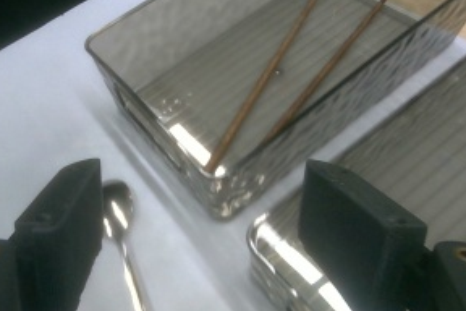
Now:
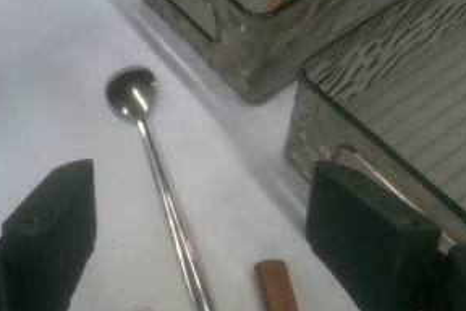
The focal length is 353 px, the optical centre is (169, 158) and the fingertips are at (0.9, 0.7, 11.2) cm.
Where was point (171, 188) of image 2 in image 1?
[149, 310]
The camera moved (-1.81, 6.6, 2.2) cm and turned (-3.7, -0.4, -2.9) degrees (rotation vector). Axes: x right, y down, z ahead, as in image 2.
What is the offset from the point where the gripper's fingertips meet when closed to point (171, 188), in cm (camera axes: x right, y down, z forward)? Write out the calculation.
Match in image 1: (149, 310)
Lens distortion: small
Without the rotation = (149, 310) rotated by (3.7, 0.4, 2.9) degrees = (145, 283)
Shift in y = 283 − 188 = 95 px
Pixels from centre = 283 − 158 = 125 px
Depth = (focal length × move down − pixels from centre × move ahead) ÷ shift = (353 × 6.6 − 125 × 2.2) ÷ 95 = (2329.8 − 275) ÷ 95 = 2054.8 ÷ 95 = 21.6 cm
Right of the camera = (x − centre x) × depth ÷ focal length = (171 − 169) × 21.6 ÷ 353 = 0.1 cm
Down from the camera = (y − centre y) × depth ÷ focal length = (188 − 158) × 21.6 ÷ 353 = 1.8 cm
Offset = (right, down, depth) − fingertips = (0.1, 1.8, 21.6) − (0.9, 0.7, 11.2) = (-0.8, 1.1, 10.4) cm
Between the fingers? no
